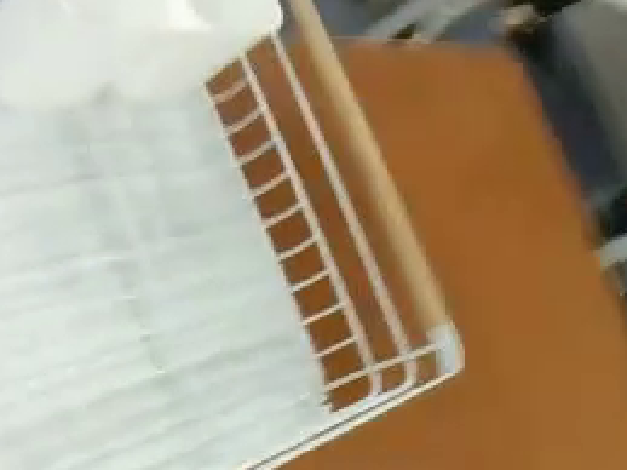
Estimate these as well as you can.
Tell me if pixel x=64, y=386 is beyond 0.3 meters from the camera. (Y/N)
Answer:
Y.
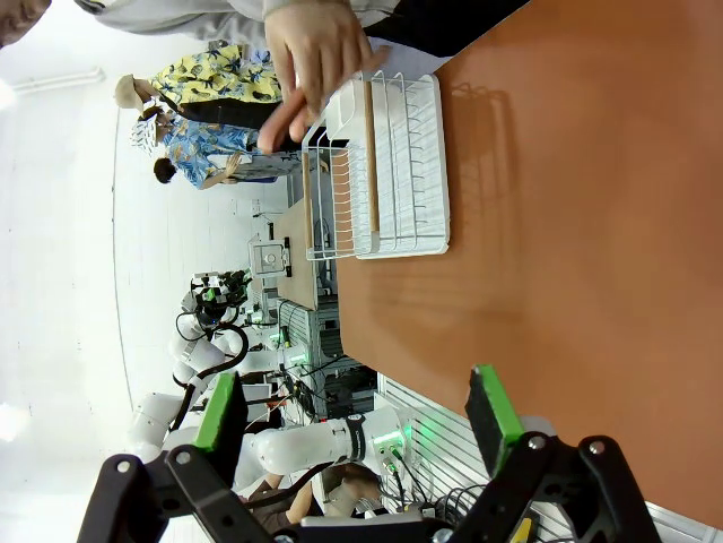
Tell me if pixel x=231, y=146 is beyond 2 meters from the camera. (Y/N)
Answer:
Y.
